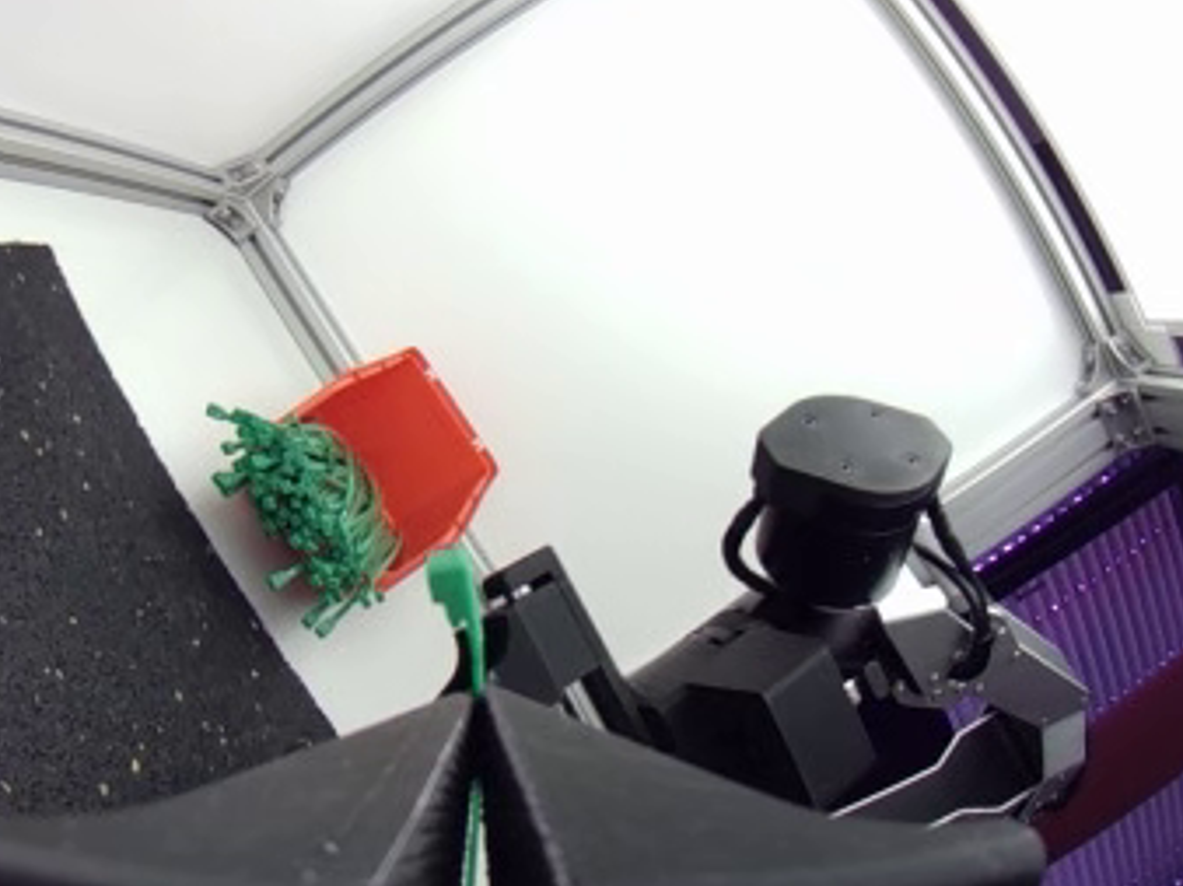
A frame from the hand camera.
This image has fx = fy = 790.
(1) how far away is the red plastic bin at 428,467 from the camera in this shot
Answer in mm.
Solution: 741mm
